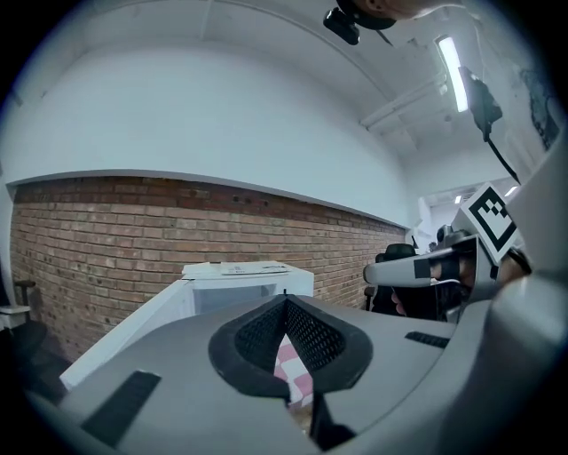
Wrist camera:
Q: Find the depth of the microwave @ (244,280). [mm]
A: 404 mm.
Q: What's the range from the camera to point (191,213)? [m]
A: 0.652 m.
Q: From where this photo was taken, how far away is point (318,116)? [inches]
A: 39.9 in.
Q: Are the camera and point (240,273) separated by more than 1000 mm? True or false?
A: False.
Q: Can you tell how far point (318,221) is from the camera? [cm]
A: 105.7 cm.
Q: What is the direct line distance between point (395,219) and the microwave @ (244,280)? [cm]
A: 217.1 cm.
